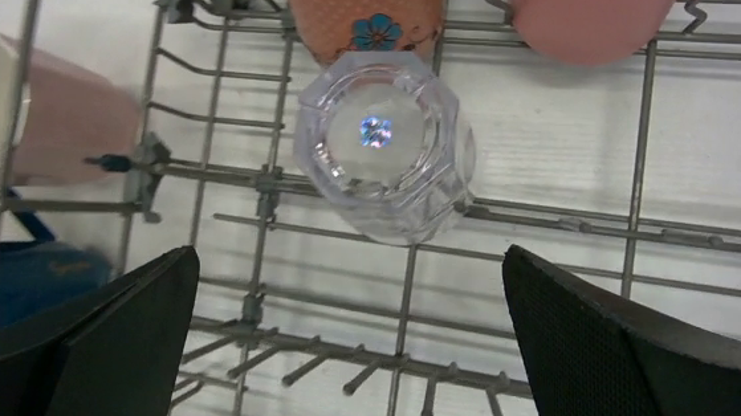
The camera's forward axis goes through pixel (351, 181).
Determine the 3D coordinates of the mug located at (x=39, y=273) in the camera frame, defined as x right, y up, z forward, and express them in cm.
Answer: (-17.8, -5.2, 29.4)
